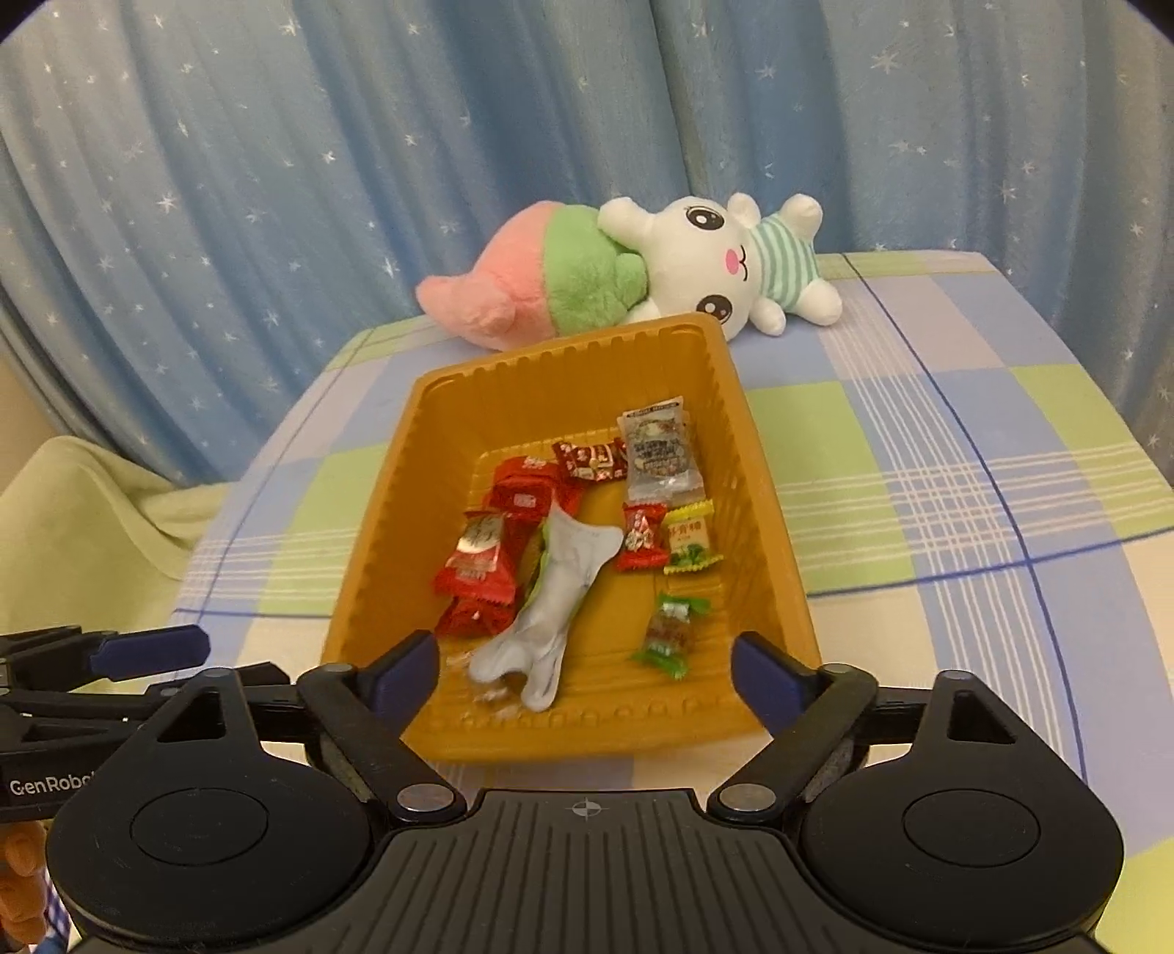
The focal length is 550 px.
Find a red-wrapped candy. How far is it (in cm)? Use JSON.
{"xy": [642, 551], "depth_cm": 29.2}
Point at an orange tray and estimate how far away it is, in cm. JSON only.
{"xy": [475, 415], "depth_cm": 38.4}
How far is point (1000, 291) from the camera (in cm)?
39.0
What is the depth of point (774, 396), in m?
0.371
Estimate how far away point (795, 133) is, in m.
0.496
